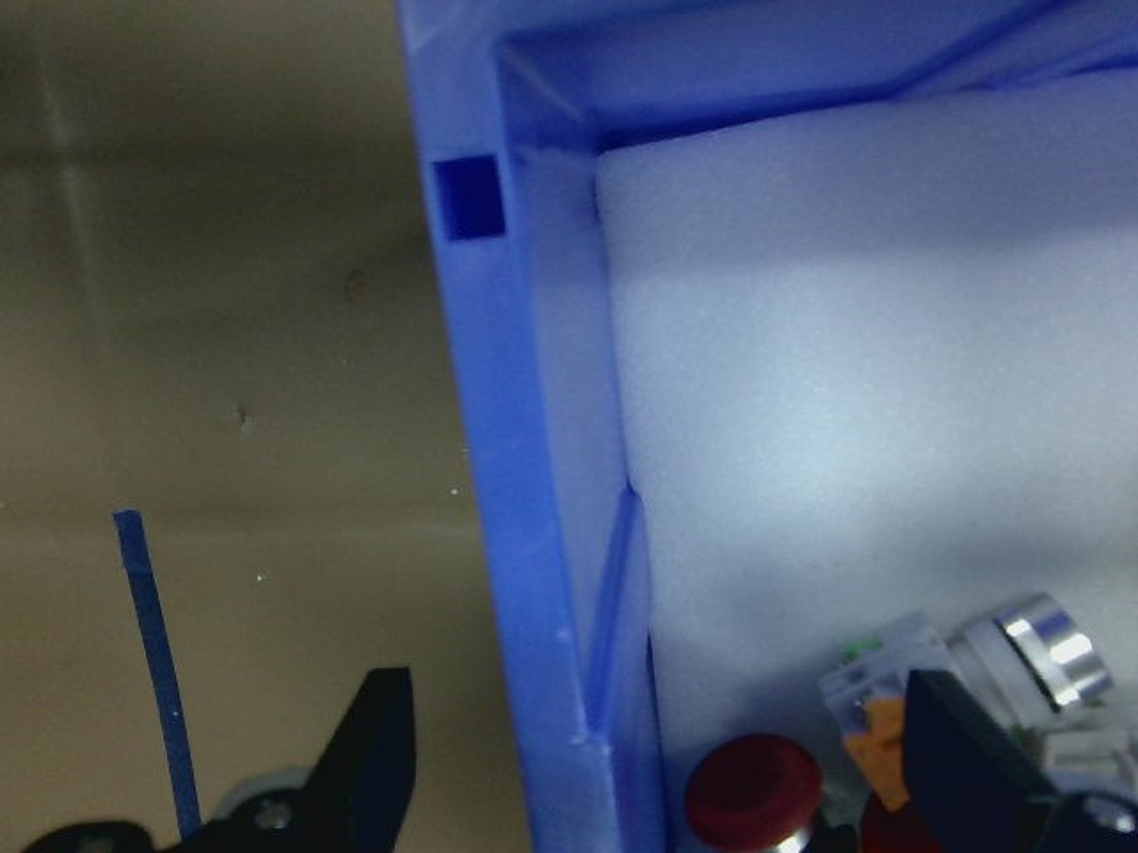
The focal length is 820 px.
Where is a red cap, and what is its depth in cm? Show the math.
Position in the image: (753, 791)
Edge pixels: (690, 824), (816, 761)
Size in the image = √((816 − 690)² + (824 − 761)²) = 141 px
Actual size ≈ 3.8 cm
Distance from the camera = focal length × actual size / size in the image = 820 × 3.8 / 141 = 22.1 cm
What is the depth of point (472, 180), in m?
0.10
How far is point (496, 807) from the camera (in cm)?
28.5
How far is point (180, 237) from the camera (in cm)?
25.1
